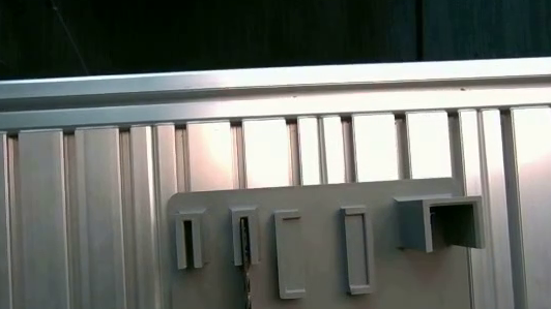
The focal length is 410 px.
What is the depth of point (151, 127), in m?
0.293
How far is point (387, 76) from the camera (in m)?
0.298
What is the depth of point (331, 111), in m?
0.297
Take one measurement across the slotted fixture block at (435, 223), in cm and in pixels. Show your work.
Physical size ≈ 5.1 cm
Edges: (399, 225), (482, 222)
Apparent size = √((482 - 399)² + (225 - 222)²) = 83 px
